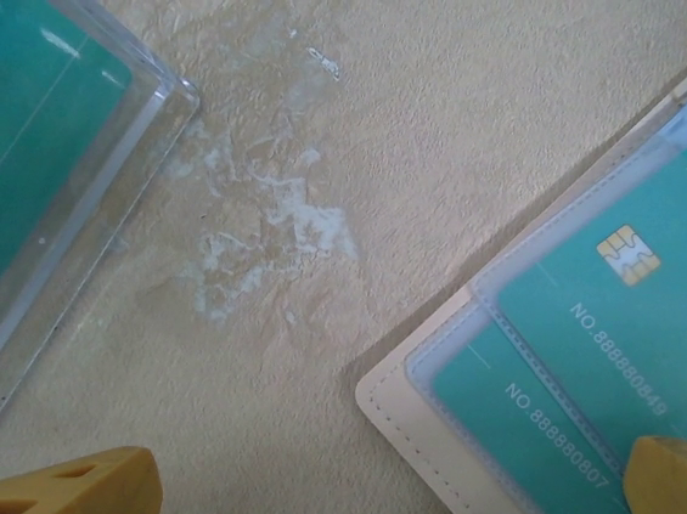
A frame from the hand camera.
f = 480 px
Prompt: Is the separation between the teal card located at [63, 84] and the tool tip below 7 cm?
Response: no

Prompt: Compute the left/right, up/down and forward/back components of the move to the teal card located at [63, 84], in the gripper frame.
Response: left by 7.3 cm, then up by 6.7 cm, then forward by 4.5 cm

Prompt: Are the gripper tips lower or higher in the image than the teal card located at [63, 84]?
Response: lower

